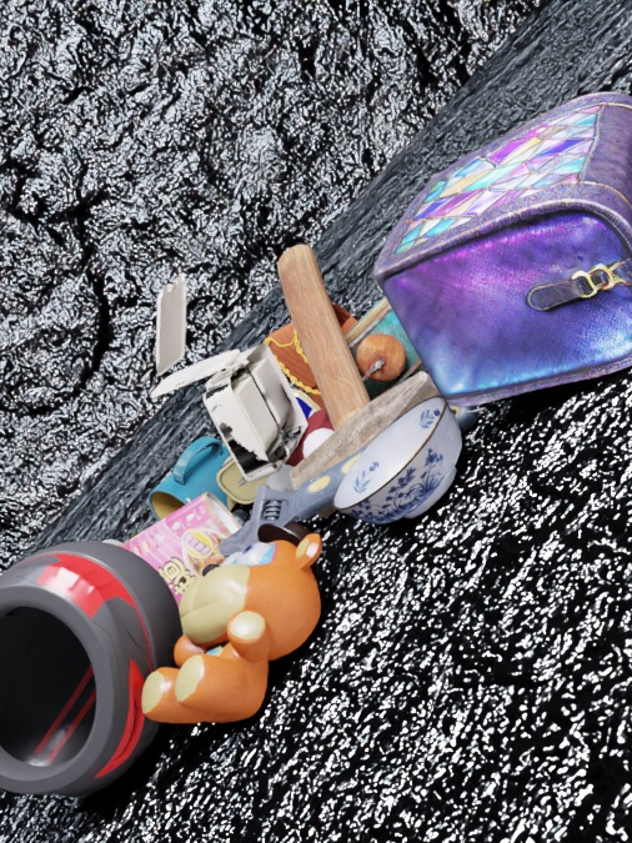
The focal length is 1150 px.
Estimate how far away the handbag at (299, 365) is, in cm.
127.5
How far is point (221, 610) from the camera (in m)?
0.764
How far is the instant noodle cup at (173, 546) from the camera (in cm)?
115.2
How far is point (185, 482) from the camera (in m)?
1.294
